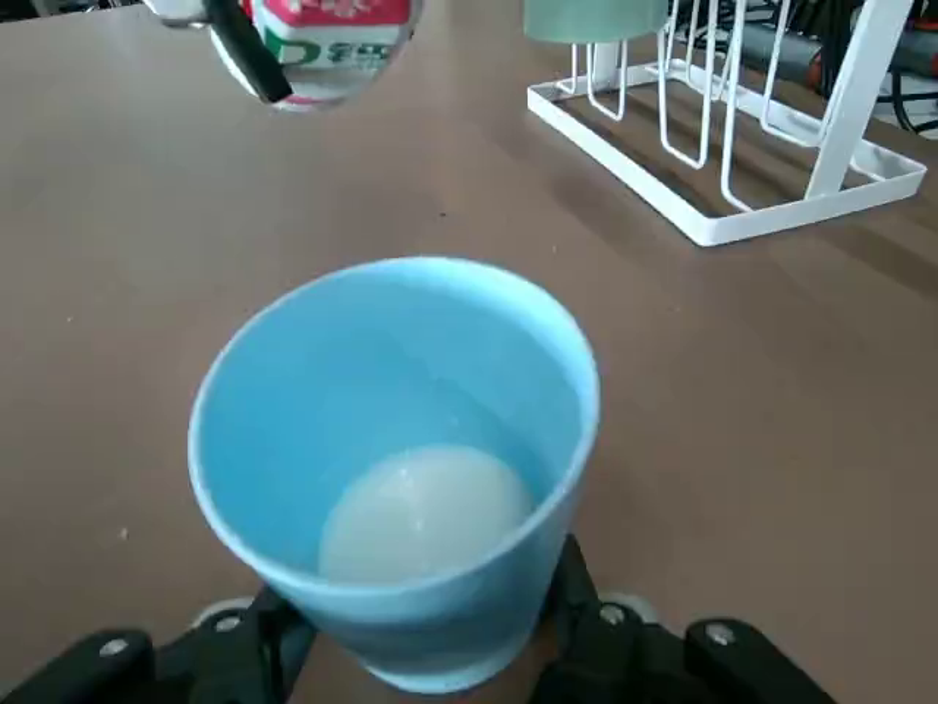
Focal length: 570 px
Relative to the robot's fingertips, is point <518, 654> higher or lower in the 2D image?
Lower.

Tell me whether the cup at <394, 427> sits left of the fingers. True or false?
True.

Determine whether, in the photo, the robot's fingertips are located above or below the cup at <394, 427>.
Below.

